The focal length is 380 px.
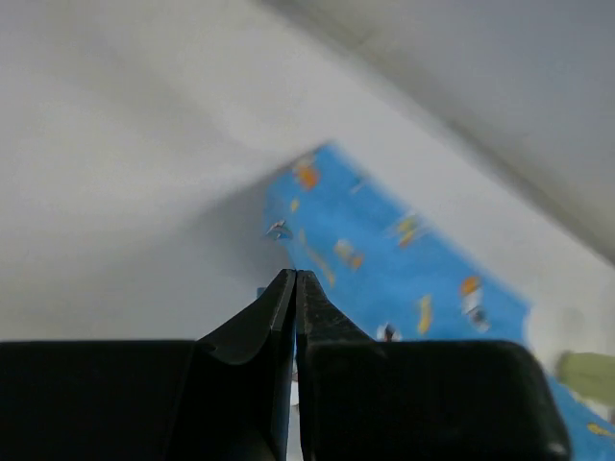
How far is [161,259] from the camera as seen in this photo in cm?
35.9

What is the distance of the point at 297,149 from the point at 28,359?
0.409 m

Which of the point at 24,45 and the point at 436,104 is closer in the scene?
the point at 24,45

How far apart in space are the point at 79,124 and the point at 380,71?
0.355 m

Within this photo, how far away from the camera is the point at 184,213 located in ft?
1.211

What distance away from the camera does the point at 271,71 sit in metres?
0.417

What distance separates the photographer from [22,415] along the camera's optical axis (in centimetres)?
3.0

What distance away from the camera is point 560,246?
2.176 ft

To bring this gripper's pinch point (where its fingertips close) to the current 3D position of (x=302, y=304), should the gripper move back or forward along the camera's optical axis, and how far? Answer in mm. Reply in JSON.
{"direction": "back", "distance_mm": 47}

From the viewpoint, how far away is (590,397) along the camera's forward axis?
0.603 m

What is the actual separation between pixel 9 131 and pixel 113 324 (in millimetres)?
184

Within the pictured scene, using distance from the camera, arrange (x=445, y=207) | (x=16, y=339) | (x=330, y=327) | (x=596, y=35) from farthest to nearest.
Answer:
(x=445, y=207)
(x=596, y=35)
(x=16, y=339)
(x=330, y=327)

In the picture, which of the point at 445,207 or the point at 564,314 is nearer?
the point at 445,207

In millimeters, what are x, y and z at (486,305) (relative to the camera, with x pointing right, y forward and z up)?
(266, 563, -105)

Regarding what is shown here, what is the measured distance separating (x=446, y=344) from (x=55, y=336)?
0.374 metres

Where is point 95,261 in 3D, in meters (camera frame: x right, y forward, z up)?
(-0.192, 0.334, -0.023)

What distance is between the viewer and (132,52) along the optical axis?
35.2cm

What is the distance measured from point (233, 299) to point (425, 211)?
285 mm

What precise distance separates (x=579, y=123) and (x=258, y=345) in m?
0.566

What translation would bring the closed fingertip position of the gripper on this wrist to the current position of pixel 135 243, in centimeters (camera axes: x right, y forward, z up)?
(-15.7, 19.9, 0.9)

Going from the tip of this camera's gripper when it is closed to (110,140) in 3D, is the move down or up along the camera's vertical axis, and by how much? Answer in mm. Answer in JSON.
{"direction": "up", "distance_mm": 103}

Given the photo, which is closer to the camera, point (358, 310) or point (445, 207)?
point (358, 310)

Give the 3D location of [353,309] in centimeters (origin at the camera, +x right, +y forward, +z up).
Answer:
(5.2, 45.2, -8.9)

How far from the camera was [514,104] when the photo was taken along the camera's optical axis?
487 millimetres

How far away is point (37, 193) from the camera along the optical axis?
1.036 feet

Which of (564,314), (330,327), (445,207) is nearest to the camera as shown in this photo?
(330,327)

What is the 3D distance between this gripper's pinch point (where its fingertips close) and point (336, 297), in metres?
0.300
